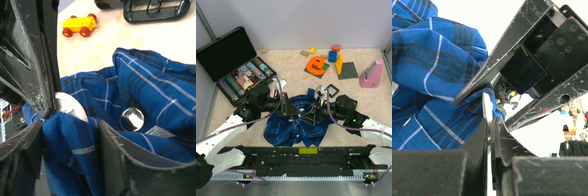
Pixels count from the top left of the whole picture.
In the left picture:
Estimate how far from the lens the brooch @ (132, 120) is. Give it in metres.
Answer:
About 0.302 metres.
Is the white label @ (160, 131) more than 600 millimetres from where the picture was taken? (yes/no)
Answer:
No.
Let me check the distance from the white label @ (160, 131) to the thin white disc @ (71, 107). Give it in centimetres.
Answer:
About 16.5 centimetres.
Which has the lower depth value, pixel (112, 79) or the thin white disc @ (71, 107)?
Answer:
The thin white disc @ (71, 107).
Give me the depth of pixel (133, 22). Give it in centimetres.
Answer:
About 42.8 centimetres.
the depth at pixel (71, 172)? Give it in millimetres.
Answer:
About 134 millimetres.
